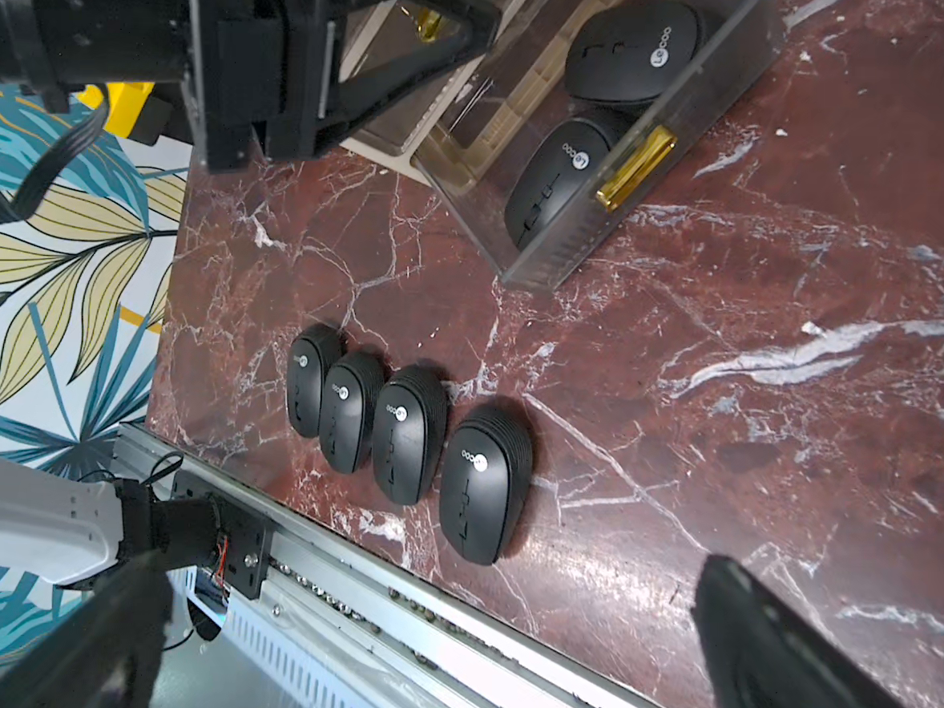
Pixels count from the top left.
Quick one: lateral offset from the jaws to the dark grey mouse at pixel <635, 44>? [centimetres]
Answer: right: 11.9 centimetres
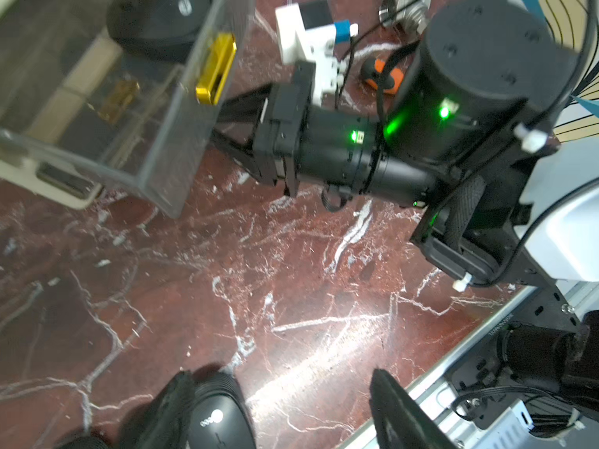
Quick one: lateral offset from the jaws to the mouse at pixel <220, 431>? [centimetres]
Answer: left: 5.8 centimetres
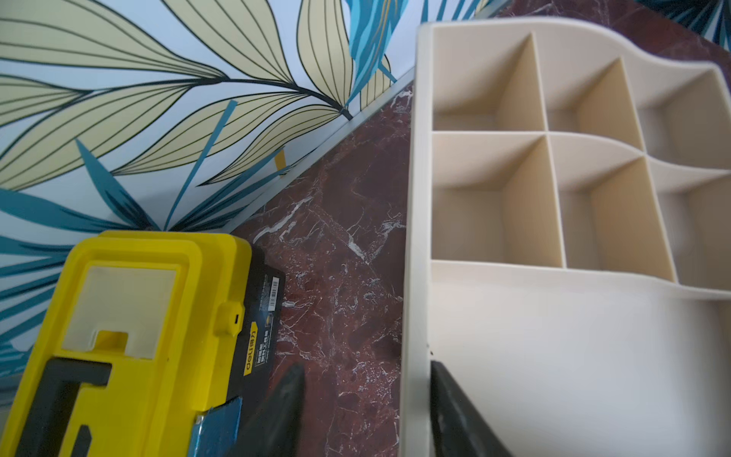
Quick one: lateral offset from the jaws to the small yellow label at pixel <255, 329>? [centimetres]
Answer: left: 13.1 centimetres
